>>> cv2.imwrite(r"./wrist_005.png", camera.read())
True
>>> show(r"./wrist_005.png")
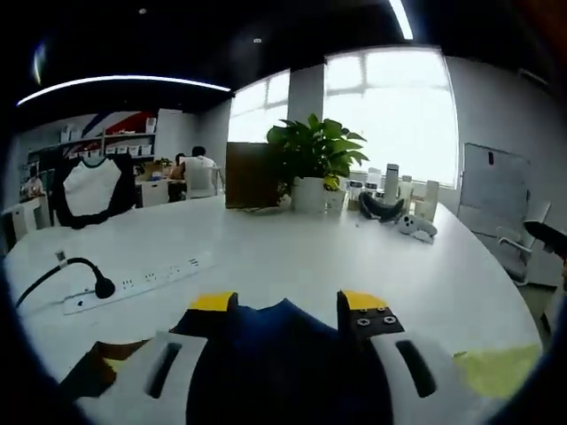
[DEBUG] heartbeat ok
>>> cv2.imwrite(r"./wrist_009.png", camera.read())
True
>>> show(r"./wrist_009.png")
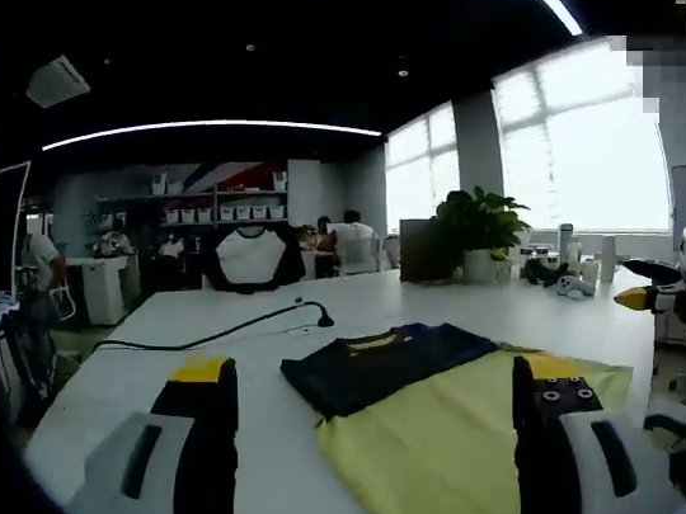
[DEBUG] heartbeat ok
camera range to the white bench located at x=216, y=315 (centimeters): 66.4
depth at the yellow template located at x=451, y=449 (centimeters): 19.0
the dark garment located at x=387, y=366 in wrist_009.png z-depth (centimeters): 37.3
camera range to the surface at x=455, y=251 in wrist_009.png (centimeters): 97.0
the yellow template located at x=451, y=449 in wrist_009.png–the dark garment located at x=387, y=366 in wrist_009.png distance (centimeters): 18.8
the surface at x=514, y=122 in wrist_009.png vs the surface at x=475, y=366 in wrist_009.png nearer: surface at x=475, y=366 in wrist_009.png
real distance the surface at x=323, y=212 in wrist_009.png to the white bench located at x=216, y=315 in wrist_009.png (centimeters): 487.5
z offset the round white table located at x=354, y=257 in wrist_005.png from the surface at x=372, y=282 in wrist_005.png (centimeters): 8.4
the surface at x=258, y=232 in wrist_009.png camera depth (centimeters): 120.5
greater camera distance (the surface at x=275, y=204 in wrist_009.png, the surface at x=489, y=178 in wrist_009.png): surface at x=275, y=204 in wrist_009.png
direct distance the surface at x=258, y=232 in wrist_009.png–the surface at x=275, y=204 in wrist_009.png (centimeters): 410.6
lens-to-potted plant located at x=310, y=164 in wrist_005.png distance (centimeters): 62.5
